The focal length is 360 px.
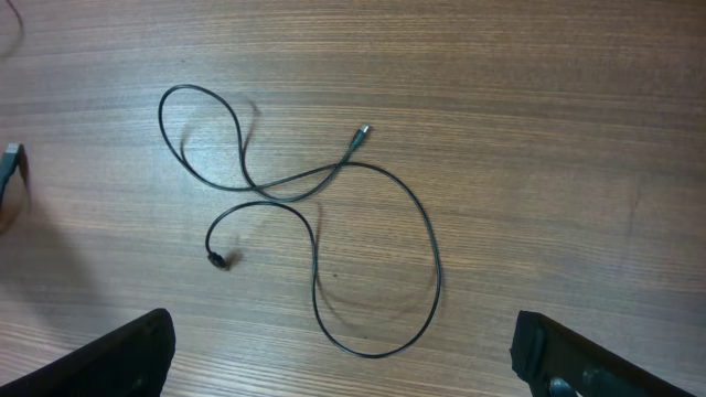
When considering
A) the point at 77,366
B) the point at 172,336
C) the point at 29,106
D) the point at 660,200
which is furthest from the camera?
the point at 29,106

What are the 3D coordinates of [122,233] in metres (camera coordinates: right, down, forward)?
(-0.258, 0.040, 0.404)

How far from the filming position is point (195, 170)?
0.39 metres

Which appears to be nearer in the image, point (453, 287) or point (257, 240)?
point (453, 287)

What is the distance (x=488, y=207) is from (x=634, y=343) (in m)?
0.18

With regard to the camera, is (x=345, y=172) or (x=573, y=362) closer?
(x=573, y=362)

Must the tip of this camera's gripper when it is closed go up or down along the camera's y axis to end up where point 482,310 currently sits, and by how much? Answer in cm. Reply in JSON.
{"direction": "down", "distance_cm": 7.4}

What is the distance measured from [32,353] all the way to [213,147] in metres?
0.34

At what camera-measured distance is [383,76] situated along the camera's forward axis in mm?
356

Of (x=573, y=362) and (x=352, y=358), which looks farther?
(x=352, y=358)

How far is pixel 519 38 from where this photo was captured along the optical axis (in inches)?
13.23

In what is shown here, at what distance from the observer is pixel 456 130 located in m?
0.35

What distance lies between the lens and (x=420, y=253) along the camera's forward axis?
0.35m

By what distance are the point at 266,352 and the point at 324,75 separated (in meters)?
0.30

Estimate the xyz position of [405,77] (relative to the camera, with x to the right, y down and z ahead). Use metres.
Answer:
(0.055, -0.119, 0.353)

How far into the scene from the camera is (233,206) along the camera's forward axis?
1.256ft

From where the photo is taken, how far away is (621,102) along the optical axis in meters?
0.32

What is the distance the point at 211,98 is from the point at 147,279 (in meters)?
0.21

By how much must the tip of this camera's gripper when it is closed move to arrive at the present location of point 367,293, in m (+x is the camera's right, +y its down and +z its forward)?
(0.019, 0.062, 0.267)

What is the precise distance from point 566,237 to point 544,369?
0.966ft

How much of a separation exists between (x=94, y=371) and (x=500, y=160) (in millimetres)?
342

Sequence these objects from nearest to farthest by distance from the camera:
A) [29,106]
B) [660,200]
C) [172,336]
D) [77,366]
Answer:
[77,366]
[172,336]
[660,200]
[29,106]

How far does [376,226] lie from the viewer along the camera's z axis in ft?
1.18

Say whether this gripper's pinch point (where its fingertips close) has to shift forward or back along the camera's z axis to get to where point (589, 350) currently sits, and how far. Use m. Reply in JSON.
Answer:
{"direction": "back", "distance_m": 0.024}

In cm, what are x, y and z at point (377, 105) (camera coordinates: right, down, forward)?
(2.8, -9.2, 35.8)

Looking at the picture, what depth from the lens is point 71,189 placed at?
1.357ft

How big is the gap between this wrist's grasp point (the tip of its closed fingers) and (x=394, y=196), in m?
0.27
